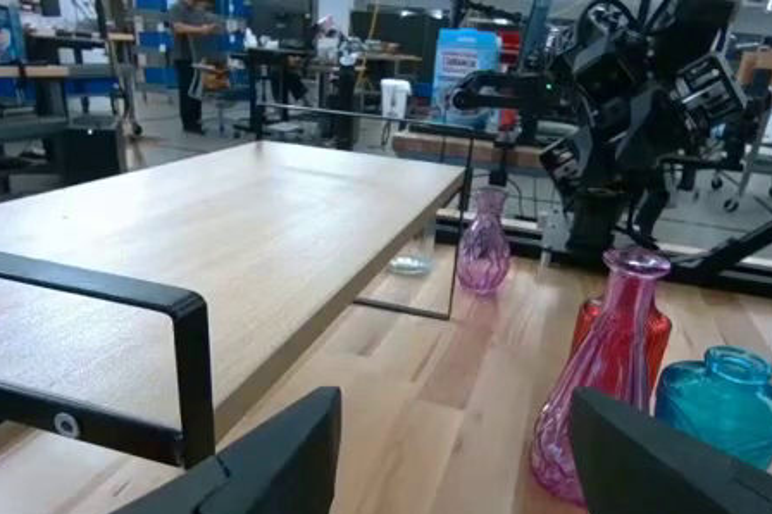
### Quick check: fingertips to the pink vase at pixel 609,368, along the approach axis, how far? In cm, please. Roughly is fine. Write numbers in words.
Eighteen centimetres

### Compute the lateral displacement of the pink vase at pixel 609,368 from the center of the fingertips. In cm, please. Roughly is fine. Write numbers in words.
Nine centimetres right

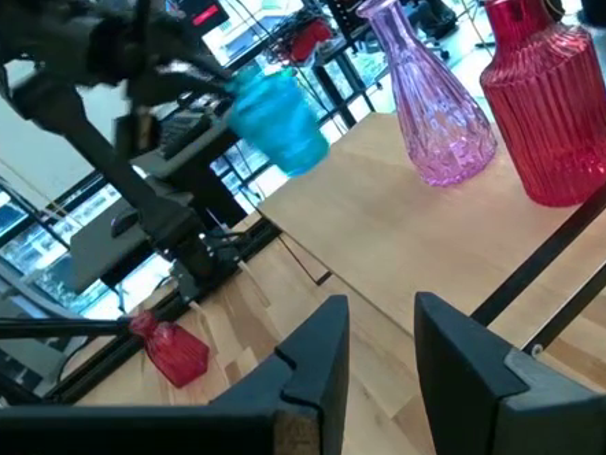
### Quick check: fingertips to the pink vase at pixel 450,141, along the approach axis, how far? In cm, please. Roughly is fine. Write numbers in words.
Twenty-five centimetres

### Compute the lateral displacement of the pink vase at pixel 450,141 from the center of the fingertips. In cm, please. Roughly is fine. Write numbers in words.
Seven centimetres right

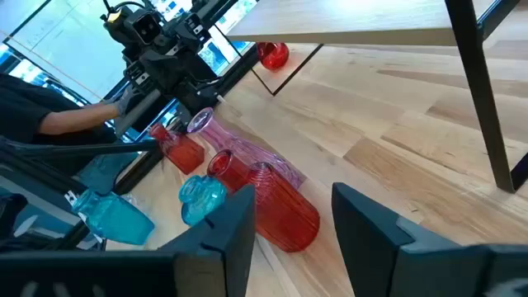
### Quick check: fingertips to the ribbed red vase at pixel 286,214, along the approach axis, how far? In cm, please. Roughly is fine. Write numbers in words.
Twelve centimetres

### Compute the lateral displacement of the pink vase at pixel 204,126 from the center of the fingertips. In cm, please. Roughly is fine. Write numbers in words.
Eight centimetres left

